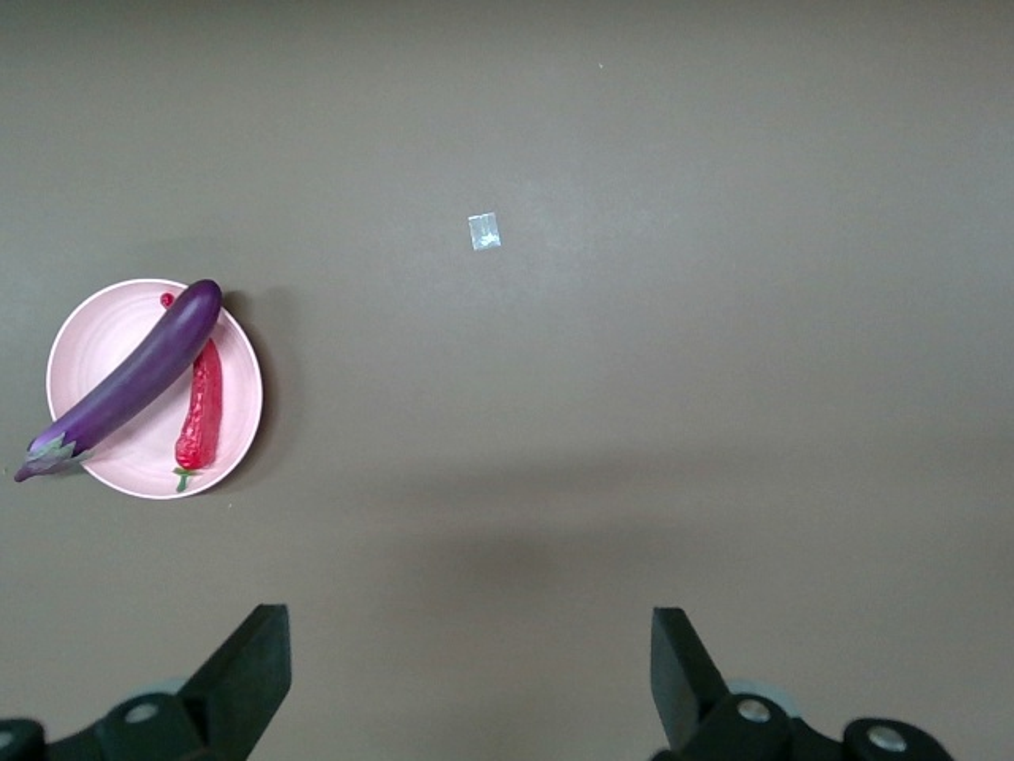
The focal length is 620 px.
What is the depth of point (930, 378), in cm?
53.3
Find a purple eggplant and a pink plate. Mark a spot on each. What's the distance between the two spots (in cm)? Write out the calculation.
Purple eggplant: pixel (167, 352), depth ≈ 50.9 cm
Pink plate: pixel (135, 460), depth ≈ 57.4 cm
Gap across the image ≈ 11.9 cm
Depth gap = 57.4 - 50.9 = 6.5 cm
Straight-line distance = √(gap across the image² + depth gap²) = √(11.9² + 6.5²) = 13.6 cm
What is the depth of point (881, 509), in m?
0.546
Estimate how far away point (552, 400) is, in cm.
55.4
